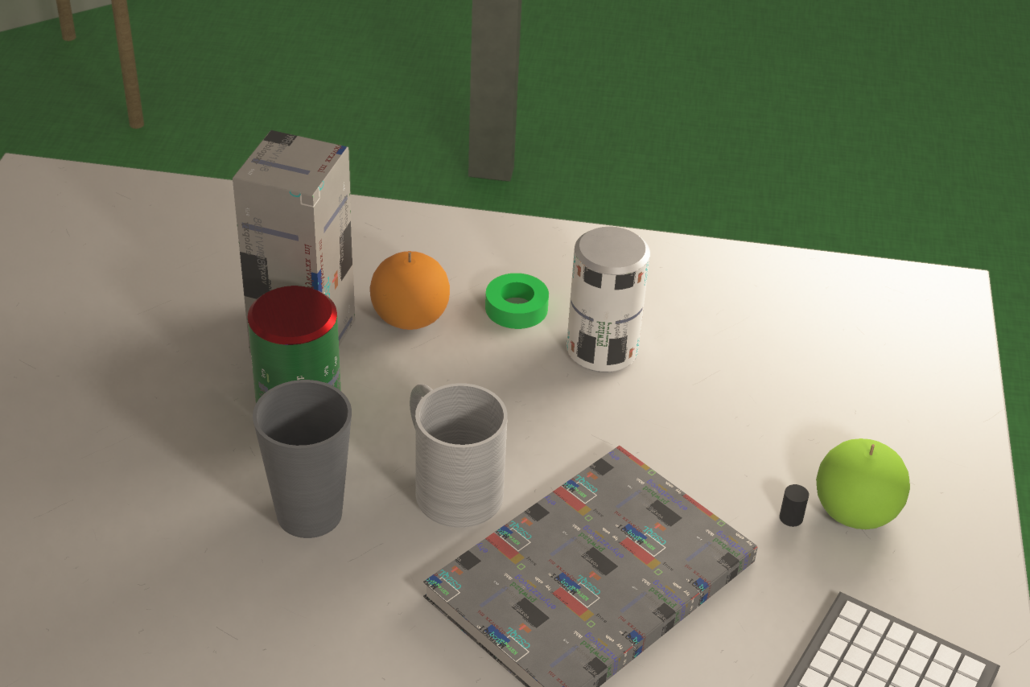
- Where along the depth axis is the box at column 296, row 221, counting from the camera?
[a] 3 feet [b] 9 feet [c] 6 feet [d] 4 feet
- [d] 4 feet
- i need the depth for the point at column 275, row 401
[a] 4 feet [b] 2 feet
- [a] 4 feet
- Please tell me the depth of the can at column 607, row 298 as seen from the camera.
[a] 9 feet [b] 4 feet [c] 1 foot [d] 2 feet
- [b] 4 feet
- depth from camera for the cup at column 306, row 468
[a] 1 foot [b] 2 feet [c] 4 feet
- [c] 4 feet
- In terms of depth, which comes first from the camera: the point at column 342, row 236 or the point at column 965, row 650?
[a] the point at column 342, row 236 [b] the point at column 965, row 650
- [b] the point at column 965, row 650
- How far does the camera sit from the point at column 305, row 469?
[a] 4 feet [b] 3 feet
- [a] 4 feet
